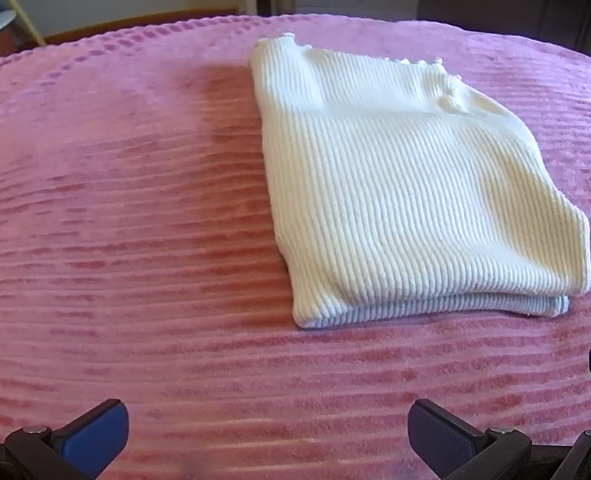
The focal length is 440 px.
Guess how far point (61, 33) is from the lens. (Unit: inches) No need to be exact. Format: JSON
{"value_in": 64}
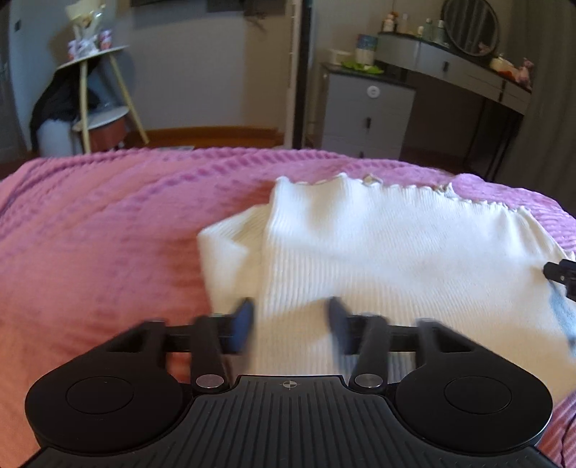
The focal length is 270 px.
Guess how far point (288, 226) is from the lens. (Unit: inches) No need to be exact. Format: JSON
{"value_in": 8}
